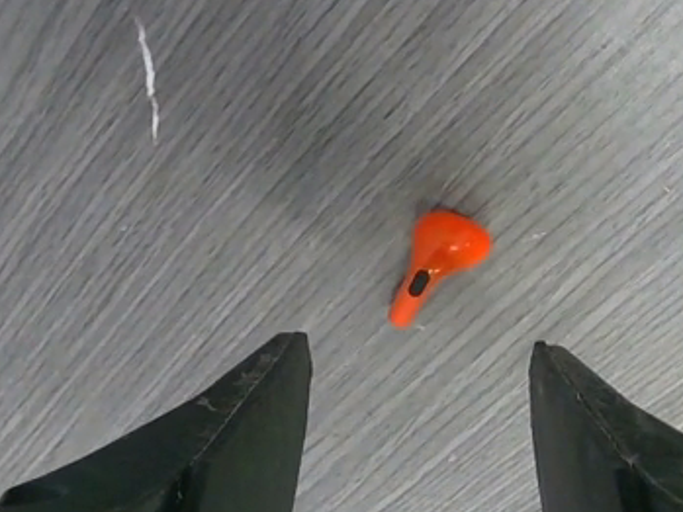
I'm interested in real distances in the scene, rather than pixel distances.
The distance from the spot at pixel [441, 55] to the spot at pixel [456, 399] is 87 millimetres.
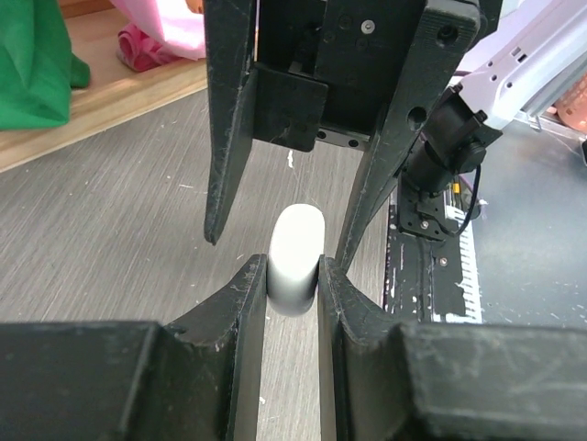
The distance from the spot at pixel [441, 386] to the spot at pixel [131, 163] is 467 millimetres.
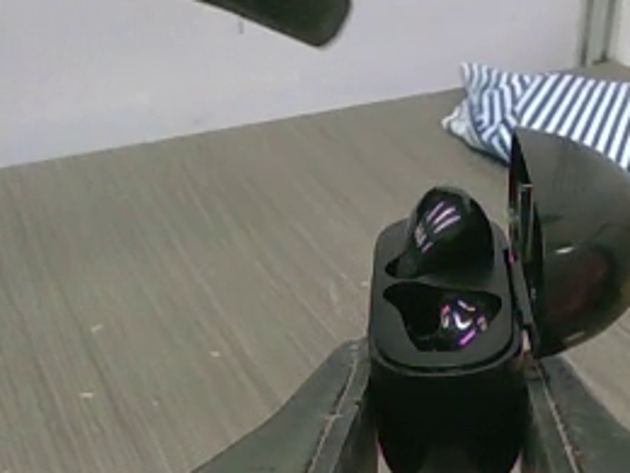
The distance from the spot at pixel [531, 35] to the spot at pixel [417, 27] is 129 millimetres.
